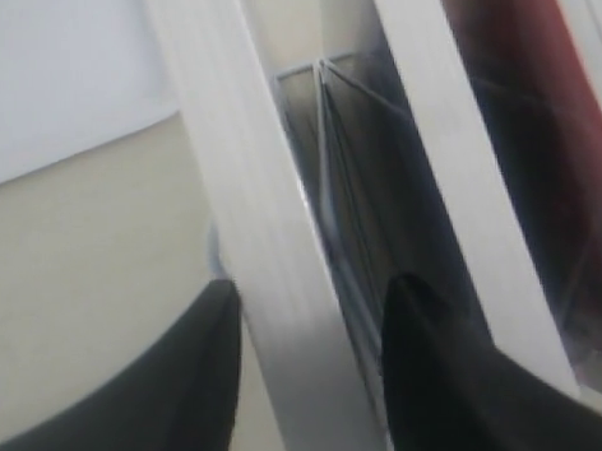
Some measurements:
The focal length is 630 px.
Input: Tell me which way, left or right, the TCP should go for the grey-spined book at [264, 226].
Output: Left.
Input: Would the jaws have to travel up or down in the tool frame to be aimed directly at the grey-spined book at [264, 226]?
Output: Up.
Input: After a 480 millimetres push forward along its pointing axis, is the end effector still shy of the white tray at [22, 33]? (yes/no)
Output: No.
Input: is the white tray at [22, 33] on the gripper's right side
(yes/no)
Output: No.
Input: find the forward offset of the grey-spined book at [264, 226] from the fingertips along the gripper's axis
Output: 0.006 metres.
